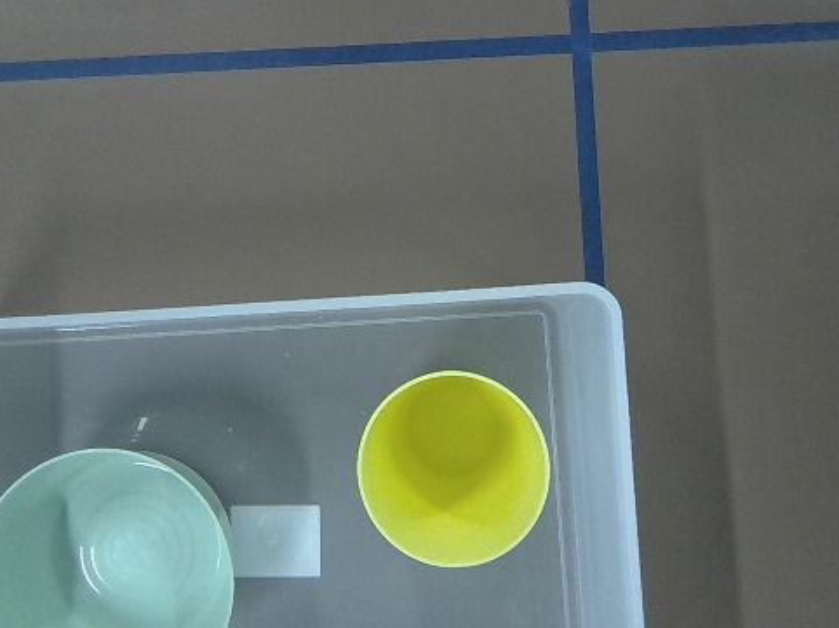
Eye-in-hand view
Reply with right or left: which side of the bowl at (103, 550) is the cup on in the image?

right

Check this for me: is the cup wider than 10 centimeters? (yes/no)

No

